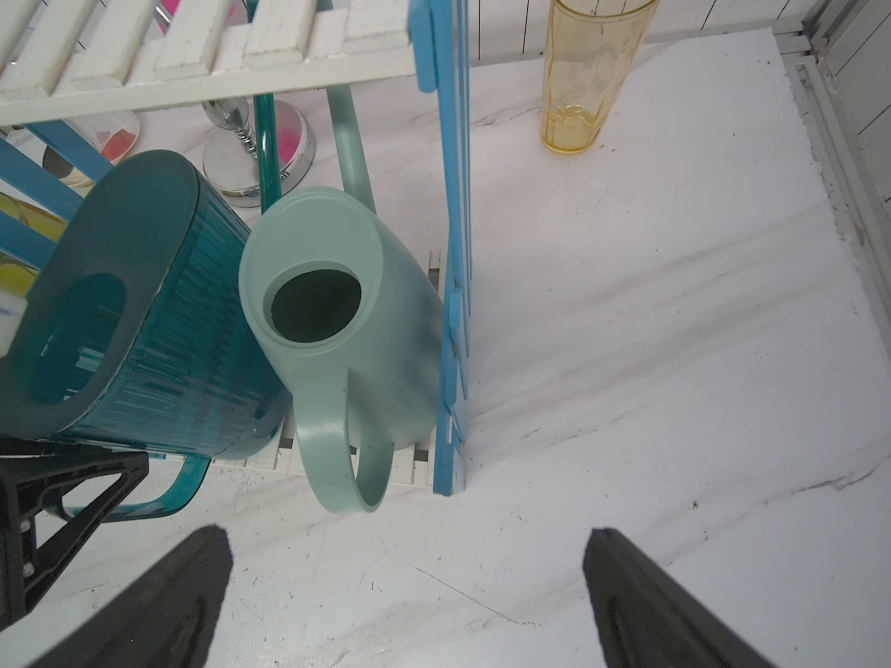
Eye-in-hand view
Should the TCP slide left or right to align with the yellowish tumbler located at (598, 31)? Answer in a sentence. The side of the gripper that the yellowish tumbler located at (598, 31) is on is the right.
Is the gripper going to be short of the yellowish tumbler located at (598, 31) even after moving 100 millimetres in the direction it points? Yes
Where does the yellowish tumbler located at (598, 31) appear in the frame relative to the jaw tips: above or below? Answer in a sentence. The yellowish tumbler located at (598, 31) appears above the jaw tips in the frame.
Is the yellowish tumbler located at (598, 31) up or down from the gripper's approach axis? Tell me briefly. It's up in the gripper's frame.
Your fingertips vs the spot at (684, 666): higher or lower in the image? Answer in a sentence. In the image, the fingertips appear higher than the spot at (684, 666).
